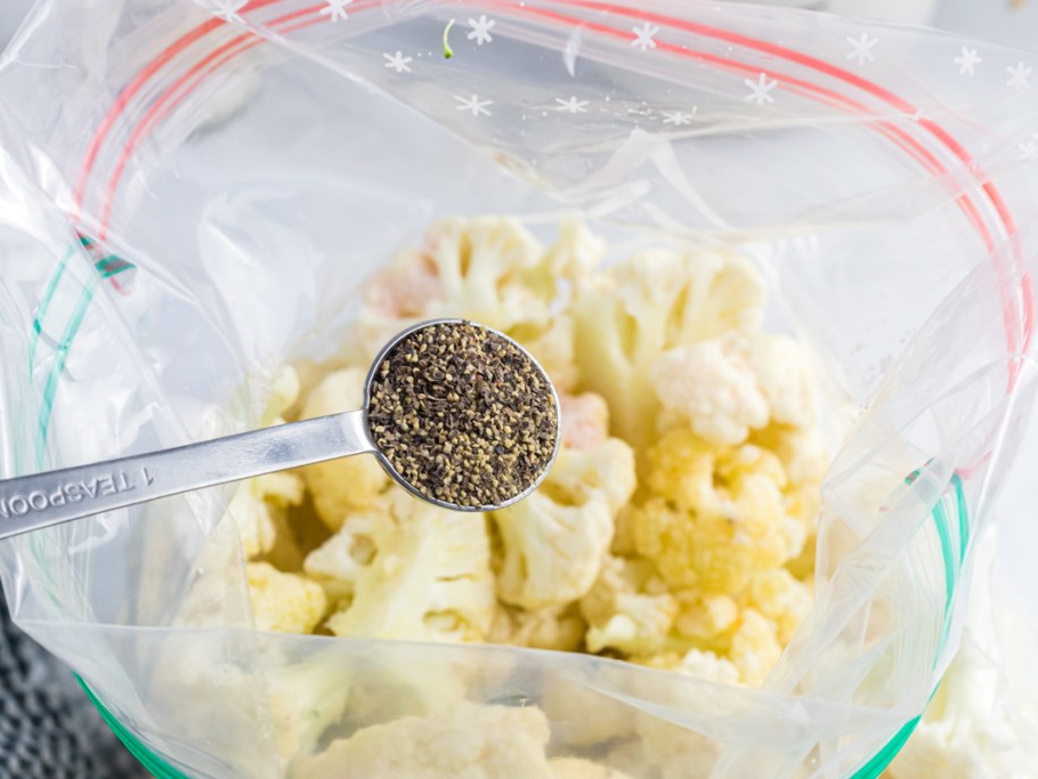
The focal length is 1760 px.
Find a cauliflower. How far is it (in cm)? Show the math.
Pixel: (655, 324)
Edge pixels: (582, 387), (734, 256)
Apparent span = √((734 − 582)² + (387 − 256)²) = 201 px
Actual span ≈ 3.8 cm
Depth = focal length × actual span / apparent span = 1760 × 3.8 / 201 = 33.3 cm
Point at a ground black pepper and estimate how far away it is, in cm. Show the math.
Pixel: (462, 415)
Edge pixels: (382, 356), (541, 473)
Apparent span = √((541 − 382)² + (473 − 356)²) = 197 px
Actual span ≈ 3.3 cm
Depth = focal length × actual span / apparent span = 1760 × 3.3 / 197 = 29.5 cm
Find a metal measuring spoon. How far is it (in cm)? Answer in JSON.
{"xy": [227, 459], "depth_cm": 25.9}
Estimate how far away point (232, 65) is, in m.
0.312
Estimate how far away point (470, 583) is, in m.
0.312
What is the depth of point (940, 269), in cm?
31.5
